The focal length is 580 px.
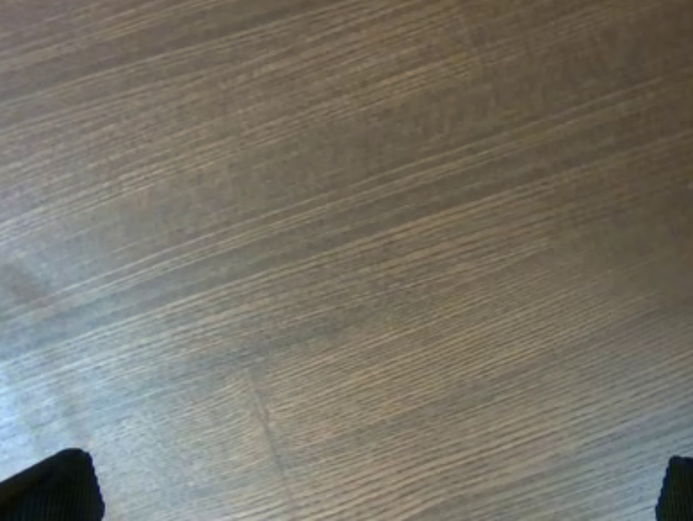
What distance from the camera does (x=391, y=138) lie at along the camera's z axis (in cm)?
30.1

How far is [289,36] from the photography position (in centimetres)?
30.7

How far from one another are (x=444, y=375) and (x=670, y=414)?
0.388ft

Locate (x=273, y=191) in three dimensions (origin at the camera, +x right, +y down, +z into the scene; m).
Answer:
(-0.037, -0.035, 0.303)

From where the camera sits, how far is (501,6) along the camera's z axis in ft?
0.989

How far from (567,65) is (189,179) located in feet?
0.677

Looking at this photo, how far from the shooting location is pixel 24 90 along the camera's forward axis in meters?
0.314

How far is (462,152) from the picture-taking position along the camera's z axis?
11.76 inches

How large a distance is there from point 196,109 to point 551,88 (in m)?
0.186

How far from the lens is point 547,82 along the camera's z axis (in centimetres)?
29.8

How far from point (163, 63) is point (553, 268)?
0.230 m

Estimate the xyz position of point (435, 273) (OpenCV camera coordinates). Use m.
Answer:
(0.046, 0.007, 0.296)

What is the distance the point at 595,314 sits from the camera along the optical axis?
0.290 meters

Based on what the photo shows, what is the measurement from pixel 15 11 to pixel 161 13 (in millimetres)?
78

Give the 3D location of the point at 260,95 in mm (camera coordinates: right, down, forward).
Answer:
(-44, -86, 306)

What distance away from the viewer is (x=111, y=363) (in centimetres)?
30.4

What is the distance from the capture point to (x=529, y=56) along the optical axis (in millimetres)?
299

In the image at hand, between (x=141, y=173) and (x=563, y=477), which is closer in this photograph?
(x=563, y=477)

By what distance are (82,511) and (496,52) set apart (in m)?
0.283
